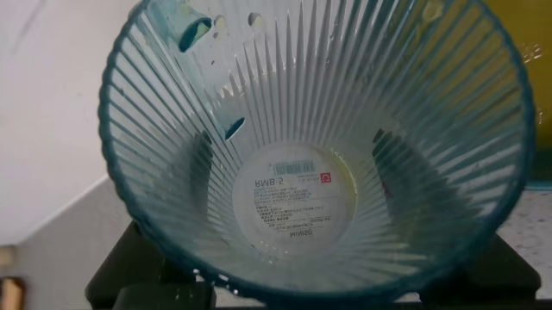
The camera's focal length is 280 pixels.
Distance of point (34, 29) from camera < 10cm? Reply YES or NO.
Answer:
NO
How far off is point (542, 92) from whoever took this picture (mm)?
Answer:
200mm
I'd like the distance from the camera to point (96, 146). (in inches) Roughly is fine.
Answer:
19in
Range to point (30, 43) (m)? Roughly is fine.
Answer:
0.29m
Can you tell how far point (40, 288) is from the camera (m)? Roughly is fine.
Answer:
0.74m
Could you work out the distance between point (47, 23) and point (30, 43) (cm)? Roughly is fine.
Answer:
3cm
